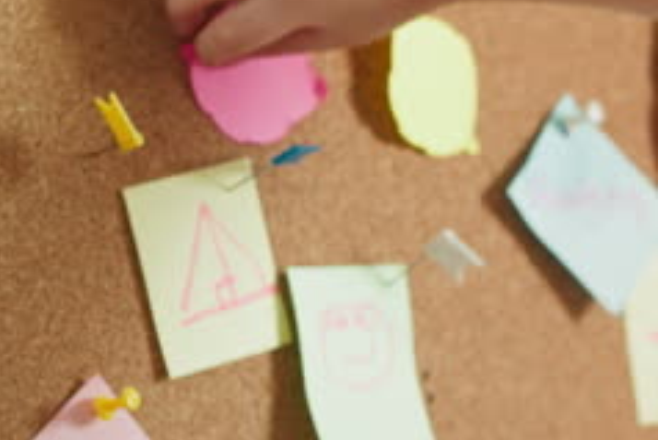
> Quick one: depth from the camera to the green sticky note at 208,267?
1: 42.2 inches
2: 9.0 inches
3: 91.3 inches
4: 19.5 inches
4
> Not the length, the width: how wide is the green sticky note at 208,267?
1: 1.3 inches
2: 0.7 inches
1
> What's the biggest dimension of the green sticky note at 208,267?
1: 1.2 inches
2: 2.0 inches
2
